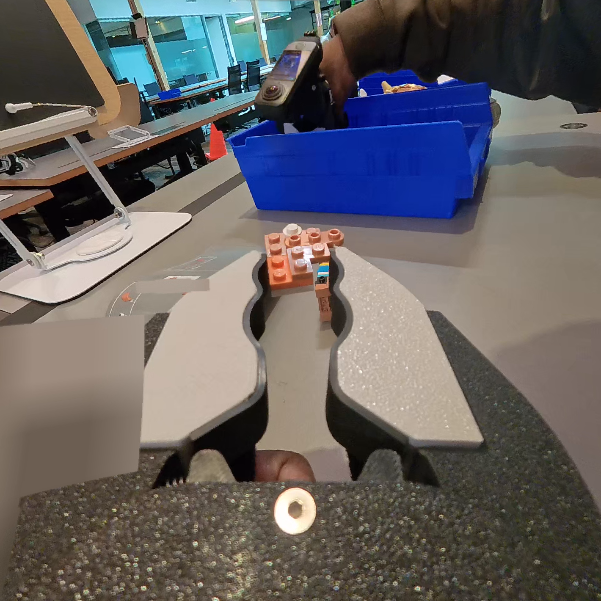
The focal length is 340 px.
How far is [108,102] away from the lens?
486 millimetres

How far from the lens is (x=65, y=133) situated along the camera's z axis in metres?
0.44

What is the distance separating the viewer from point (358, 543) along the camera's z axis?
0.161 feet

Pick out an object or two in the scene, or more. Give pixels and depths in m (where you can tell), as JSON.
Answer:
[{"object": "grey table", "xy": [508, 289], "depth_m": 0.265}, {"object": "small orange lego build", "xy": [297, 255], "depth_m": 0.127}, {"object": "bin", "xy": [358, 169], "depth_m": 0.370}, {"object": "flat paper sheet", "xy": [175, 286]}, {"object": "white tablet stand", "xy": [77, 246], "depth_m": 0.486}]

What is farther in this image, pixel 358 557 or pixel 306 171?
pixel 306 171

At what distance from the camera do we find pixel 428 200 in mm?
359

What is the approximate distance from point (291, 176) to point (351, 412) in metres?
0.39

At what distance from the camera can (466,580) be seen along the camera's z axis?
0.05m

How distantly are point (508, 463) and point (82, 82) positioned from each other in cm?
61.7

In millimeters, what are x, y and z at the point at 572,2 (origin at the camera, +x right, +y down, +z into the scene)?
(273, -301, 324)

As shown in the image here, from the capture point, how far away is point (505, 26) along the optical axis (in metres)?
0.36

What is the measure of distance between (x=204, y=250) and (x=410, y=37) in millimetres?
362

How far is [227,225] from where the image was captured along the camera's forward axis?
0.46 m

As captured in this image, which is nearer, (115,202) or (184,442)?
(184,442)

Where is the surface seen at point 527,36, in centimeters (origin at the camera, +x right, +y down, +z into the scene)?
(25.3, -29.7, 36.3)

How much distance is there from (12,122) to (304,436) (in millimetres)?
491

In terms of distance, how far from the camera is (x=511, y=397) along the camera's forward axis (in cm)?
7.2

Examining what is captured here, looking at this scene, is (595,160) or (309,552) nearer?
(309,552)
